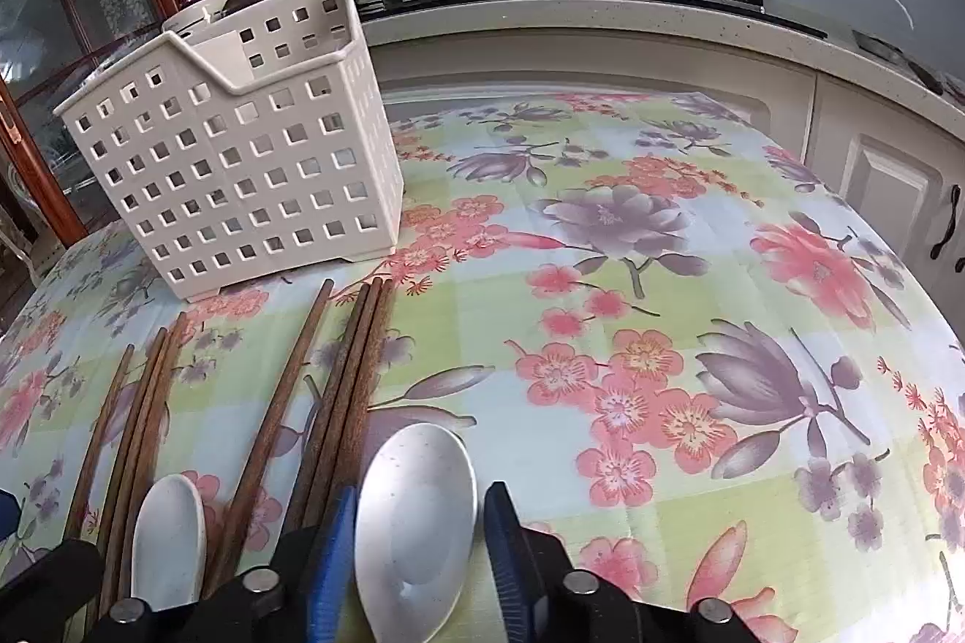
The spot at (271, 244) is one inch above the tabletop.
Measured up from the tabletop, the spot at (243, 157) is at three inches.
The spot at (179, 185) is three inches above the tabletop.
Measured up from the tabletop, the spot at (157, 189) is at three inches.
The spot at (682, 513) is zero inches above the tabletop.
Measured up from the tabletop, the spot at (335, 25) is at five inches.
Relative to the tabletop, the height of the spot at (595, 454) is zero inches.
